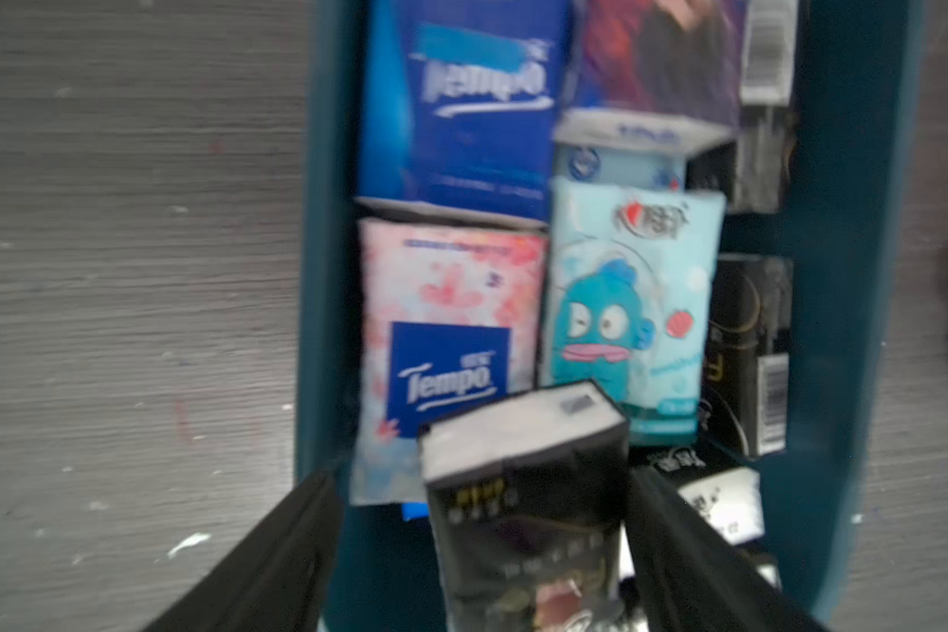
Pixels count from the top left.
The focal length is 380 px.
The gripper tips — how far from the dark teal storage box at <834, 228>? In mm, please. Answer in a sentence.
Measured from the fingertips, the dark teal storage box at <834, 228> is 127 mm away.
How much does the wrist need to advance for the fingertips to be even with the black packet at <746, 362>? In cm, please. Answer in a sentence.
In the gripper's forward direction, the gap from the tips to the black packet at <746, 362> measures 3.6 cm.
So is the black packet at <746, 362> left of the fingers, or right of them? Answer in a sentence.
From the hand's current position, the black packet at <746, 362> is to the right.
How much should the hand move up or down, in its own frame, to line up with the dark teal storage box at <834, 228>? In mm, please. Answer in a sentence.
In the gripper frame, the vertical correction needed to align with the dark teal storage box at <834, 228> is 49 mm up.
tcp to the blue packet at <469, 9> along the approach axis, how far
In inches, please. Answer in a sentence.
The forward distance from the fingertips along the gripper's pointing direction to the blue packet at <469, 9> is 2.0 in.
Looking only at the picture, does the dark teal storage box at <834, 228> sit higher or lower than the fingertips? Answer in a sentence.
The dark teal storage box at <834, 228> is higher in the picture.
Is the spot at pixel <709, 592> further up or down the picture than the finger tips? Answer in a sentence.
The spot at pixel <709, 592> is further down in the picture.
